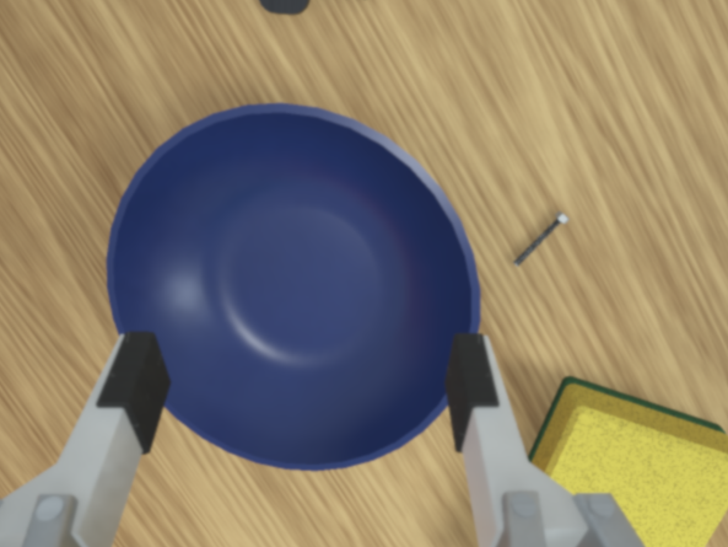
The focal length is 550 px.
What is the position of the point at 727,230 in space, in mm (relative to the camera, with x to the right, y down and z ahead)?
(133, -16, 199)

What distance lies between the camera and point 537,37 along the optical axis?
0.192 meters

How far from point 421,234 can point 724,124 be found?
111 mm

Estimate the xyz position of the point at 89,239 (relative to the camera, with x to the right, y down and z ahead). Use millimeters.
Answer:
(-122, -15, 245)

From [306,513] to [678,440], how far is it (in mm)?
167

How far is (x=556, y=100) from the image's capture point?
19.6cm

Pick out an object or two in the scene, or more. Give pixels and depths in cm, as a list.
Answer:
- bolt (540, 239): 20.8 cm
- bowl (294, 284): 23.0 cm
- sponge (642, 464): 20.2 cm

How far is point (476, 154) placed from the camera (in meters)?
0.207

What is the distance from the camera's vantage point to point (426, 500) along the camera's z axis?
0.835 ft

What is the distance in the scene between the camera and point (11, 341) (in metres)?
0.269

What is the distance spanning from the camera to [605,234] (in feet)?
0.679

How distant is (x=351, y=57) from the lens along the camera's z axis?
0.204 metres

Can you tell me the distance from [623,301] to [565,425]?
5.3 cm

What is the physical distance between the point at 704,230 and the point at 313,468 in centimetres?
17.3

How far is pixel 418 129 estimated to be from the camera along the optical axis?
208 millimetres
